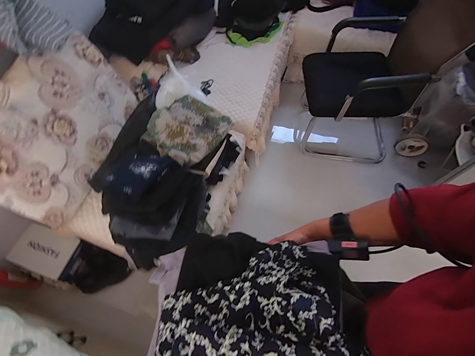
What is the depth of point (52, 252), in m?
1.084
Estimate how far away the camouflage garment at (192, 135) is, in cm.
91.2
